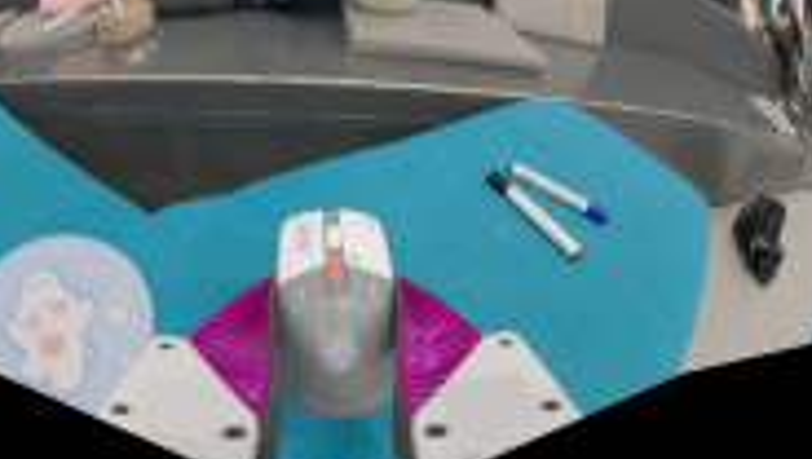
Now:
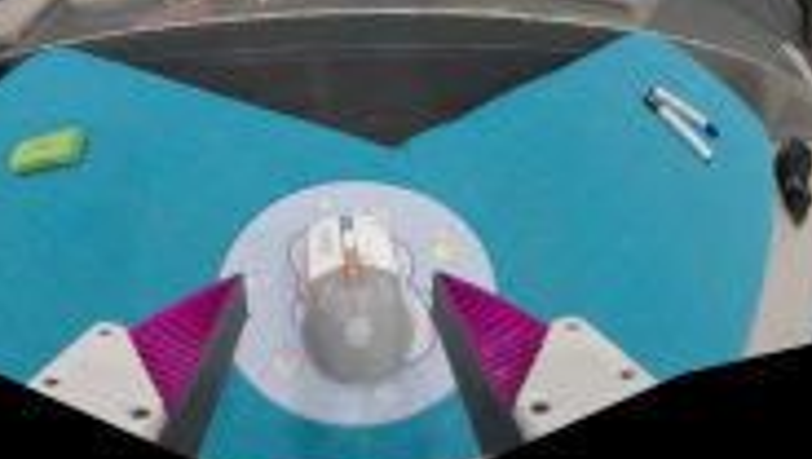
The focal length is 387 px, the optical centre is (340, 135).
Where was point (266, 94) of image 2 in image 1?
[126, 152]
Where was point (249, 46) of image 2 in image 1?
[108, 104]
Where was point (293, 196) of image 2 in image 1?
[42, 239]
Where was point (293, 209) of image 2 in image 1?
[39, 250]
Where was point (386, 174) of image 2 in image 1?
[119, 236]
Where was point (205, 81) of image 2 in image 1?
[75, 133]
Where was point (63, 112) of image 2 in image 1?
out of view
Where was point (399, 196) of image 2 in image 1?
[111, 258]
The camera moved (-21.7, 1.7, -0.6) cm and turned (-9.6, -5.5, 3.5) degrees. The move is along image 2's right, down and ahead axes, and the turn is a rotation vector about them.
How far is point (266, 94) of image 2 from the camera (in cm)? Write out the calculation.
In image 1: (126, 152)
Lens distortion: too large to triangulate
Estimated depth ≈ 72.3 cm
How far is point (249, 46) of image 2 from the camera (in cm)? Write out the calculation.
In image 1: (108, 104)
Lens distortion: too large to triangulate
Estimated depth ≈ 65.9 cm
